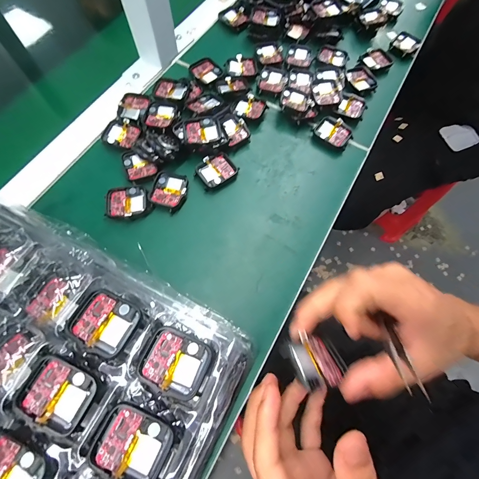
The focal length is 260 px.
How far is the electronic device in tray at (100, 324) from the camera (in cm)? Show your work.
Endpoints: (125, 301), (92, 353)
Actual span ~ 4.3 cm
Apparent span = sqrt((125 - 92)**2 + (353 - 301)**2) = 62 px
Depth = focal length * actual span / apparent span = 260 * 4.3 / 62 = 18.0 cm
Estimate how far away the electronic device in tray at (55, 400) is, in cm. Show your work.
Endpoints: (73, 366), (40, 425)
Actual span ~ 4.3 cm
Apparent span = sqrt((73 - 40)**2 + (425 - 366)**2) = 68 px
Depth = focal length * actual span / apparent span = 260 * 4.3 / 68 = 16.4 cm
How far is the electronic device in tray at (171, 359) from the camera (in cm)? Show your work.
Endpoints: (189, 337), (162, 391)
Actual span ~ 4.1 cm
Apparent span = sqrt((189 - 162)**2 + (391 - 337)**2) = 60 px
Depth = focal length * actual span / apparent span = 260 * 4.1 / 60 = 17.8 cm
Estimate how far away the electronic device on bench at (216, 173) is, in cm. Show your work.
Endpoints: (201, 182), (230, 160)
Actual span ~ 4.2 cm
Apparent span = sqrt((230 - 201)**2 + (182 - 160)**2) = 36 px
Depth = focal length * actual span / apparent span = 260 * 4.2 / 36 = 30.3 cm
